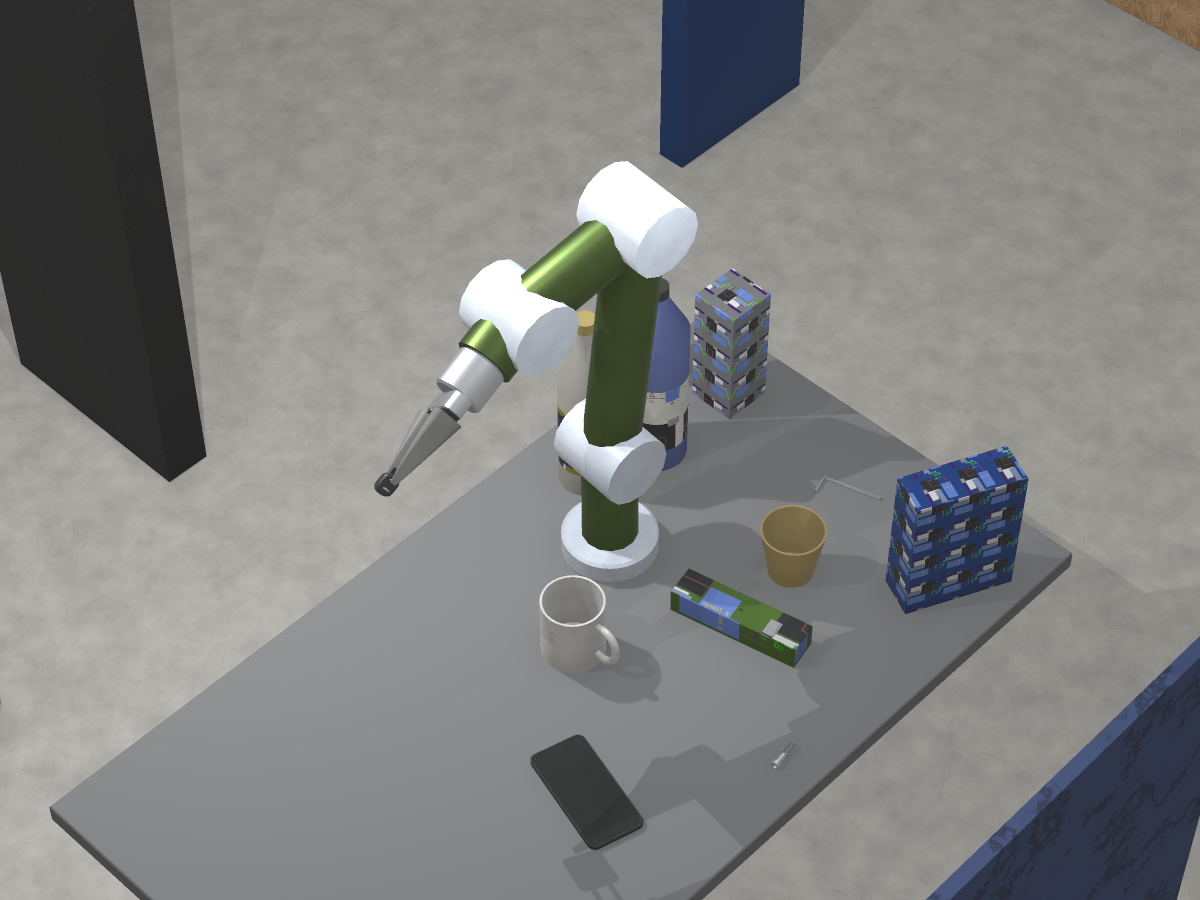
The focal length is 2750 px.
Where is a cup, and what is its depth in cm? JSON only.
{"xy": [792, 544], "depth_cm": 364.9}
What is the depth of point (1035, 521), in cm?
458.7
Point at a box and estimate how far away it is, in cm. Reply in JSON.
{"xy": [741, 617], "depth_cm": 353.8}
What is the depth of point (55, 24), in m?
3.999
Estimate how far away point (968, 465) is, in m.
3.491
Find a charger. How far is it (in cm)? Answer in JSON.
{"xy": [385, 485], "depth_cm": 323.5}
